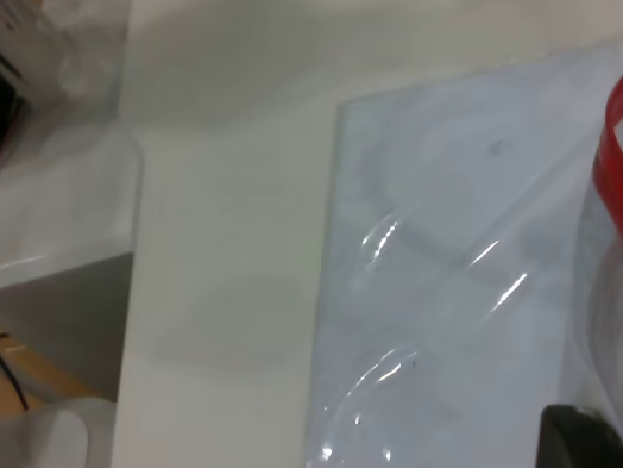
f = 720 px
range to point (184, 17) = 51 cm
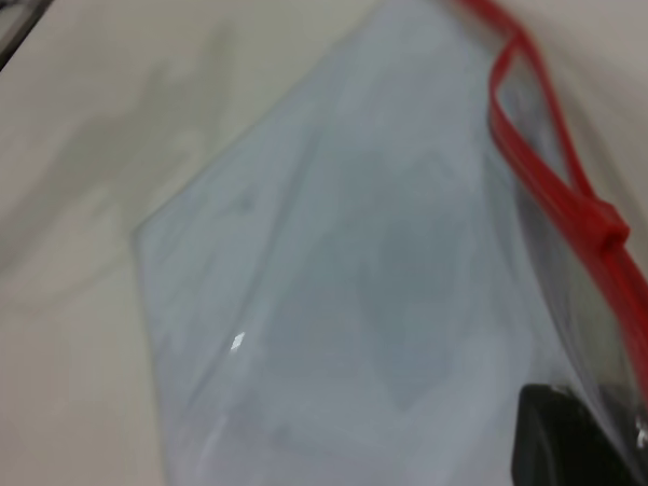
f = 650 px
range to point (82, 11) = 63 cm
